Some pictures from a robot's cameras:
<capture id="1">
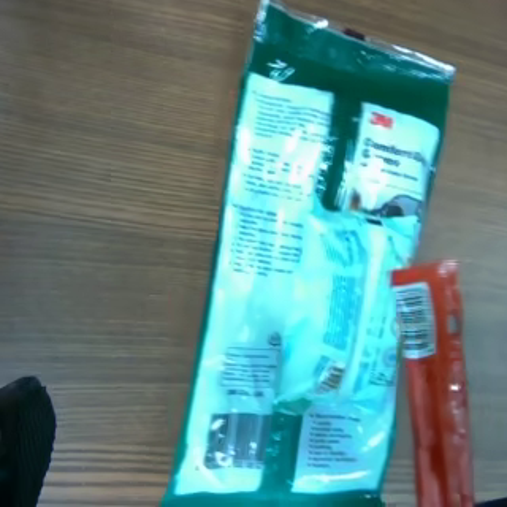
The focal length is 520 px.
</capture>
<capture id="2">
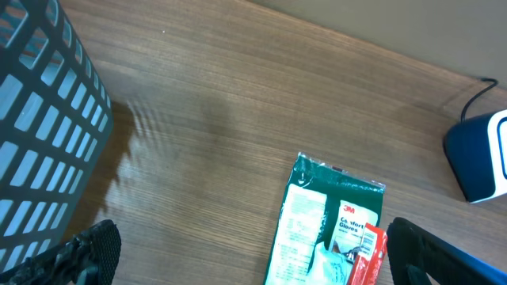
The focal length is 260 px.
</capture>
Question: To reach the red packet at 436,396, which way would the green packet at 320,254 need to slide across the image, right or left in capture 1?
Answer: Right.

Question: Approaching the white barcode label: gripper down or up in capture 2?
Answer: Down.

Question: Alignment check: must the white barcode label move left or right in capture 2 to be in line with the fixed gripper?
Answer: Left.

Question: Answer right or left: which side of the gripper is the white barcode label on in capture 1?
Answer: Right.

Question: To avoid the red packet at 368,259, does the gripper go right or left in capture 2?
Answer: Left.

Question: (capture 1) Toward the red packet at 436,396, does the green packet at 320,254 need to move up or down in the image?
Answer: Down.

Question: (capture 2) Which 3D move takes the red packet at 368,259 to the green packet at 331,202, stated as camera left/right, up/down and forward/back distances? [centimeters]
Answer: Left 4.4 centimeters, up 7.2 centimeters, forward 1.4 centimeters.

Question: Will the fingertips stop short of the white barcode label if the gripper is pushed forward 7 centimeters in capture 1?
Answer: Yep.

